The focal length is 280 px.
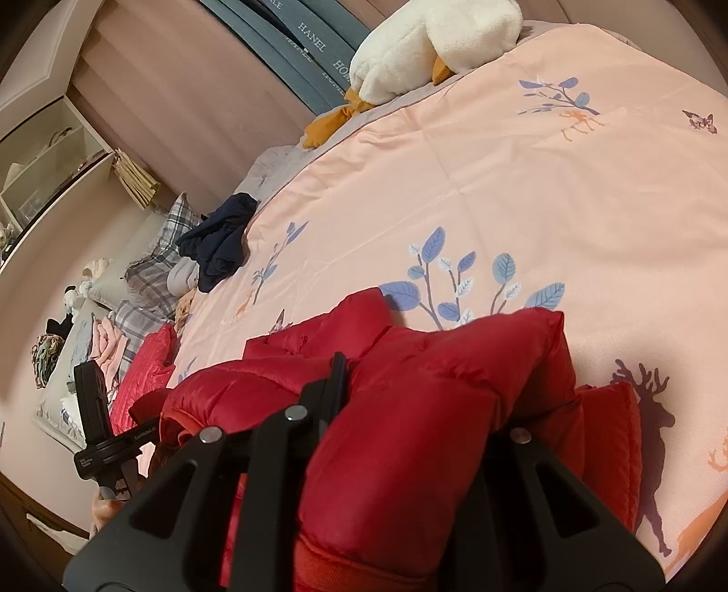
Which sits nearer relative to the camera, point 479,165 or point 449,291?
point 449,291

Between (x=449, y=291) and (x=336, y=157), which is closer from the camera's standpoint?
(x=449, y=291)

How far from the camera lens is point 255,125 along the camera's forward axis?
1151 mm

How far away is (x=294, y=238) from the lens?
543 mm

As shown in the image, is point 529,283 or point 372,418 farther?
point 529,283

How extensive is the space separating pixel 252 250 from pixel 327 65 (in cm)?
90.9

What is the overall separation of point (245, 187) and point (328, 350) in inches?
47.94

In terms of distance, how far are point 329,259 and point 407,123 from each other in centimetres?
30.6

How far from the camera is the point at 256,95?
1.021m

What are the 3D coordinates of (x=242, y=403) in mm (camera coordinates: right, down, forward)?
(-65, 60, 129)

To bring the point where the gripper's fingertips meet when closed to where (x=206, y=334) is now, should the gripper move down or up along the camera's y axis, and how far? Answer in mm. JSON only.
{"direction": "down", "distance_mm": 72}

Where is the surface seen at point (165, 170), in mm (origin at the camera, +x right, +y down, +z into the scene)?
(-1239, -734, 1294)

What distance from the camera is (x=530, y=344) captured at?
0.078 m

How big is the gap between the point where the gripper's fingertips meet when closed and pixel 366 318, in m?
0.075

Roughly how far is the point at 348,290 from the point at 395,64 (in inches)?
21.64

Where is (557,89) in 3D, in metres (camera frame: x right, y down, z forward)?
(0.296, -0.308, 0.271)

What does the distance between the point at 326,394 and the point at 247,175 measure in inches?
55.12

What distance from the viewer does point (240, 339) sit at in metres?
0.427

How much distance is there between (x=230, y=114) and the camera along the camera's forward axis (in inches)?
42.89

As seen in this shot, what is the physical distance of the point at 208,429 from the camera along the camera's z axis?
0.066m

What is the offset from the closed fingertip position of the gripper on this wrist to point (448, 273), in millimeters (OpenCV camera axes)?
(67, -49, 94)

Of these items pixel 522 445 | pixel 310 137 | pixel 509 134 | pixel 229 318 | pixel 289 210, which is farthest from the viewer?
pixel 310 137

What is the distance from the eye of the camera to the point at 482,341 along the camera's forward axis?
0.080 metres

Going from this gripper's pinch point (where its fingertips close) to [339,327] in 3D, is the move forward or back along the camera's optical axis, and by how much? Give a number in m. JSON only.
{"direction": "forward", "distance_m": 0.084}

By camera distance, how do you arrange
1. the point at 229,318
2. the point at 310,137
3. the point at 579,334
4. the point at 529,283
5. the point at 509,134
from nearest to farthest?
the point at 579,334 → the point at 529,283 → the point at 509,134 → the point at 229,318 → the point at 310,137

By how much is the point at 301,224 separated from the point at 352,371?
51.0cm

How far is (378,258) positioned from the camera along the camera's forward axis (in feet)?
1.003
